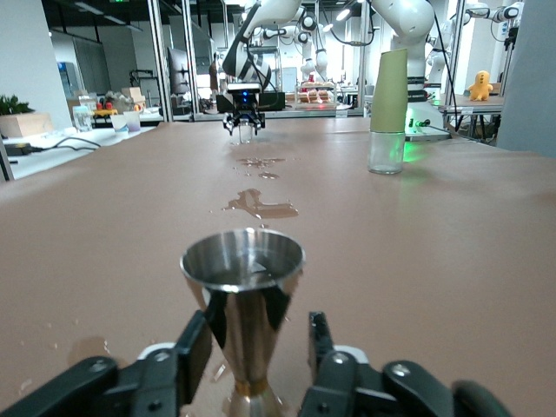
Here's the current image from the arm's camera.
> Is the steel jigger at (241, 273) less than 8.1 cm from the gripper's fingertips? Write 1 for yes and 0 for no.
1
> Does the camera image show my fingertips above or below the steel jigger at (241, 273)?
below
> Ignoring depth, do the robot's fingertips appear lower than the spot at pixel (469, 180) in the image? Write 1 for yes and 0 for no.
1
